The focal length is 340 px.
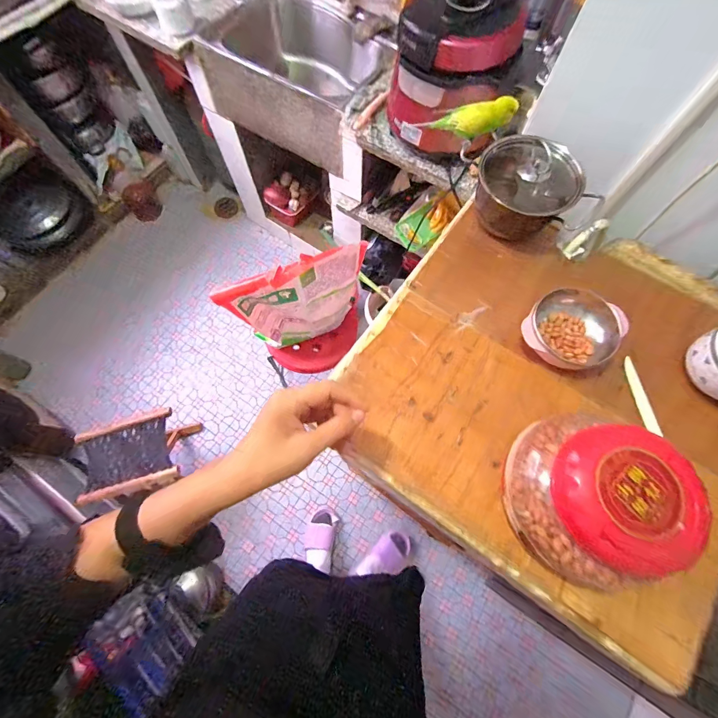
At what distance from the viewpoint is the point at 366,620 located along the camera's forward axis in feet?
2.63

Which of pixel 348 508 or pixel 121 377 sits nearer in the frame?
pixel 348 508

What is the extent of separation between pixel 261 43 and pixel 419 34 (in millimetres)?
746

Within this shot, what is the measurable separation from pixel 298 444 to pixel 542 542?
27.6cm

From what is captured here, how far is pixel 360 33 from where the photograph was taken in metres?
1.04

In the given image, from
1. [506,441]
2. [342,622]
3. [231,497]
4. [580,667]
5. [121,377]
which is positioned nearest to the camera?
[231,497]

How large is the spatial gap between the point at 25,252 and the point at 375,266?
158.3 cm

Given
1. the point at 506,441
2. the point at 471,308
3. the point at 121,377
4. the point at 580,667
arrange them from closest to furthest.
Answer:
1. the point at 506,441
2. the point at 471,308
3. the point at 580,667
4. the point at 121,377

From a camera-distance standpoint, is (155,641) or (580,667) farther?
(580,667)

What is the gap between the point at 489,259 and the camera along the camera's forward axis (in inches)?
21.82

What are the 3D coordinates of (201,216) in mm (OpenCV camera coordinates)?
(-789, -714, 1723)

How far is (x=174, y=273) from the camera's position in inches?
67.71

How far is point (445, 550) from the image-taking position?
1261mm

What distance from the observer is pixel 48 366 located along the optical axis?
5.006ft

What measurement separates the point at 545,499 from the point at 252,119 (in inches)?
55.24

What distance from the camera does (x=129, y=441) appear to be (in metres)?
1.15

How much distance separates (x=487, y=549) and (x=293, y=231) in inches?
62.95

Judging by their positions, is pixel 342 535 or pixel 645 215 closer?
pixel 645 215

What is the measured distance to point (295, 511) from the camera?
133.0 cm

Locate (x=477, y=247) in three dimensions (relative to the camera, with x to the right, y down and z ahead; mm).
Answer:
(193, -181, 560)

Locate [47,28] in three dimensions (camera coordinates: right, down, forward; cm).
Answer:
(-106.2, -112.5, 117.3)

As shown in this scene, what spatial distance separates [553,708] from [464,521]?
1.17 meters

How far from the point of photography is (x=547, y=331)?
0.51 metres
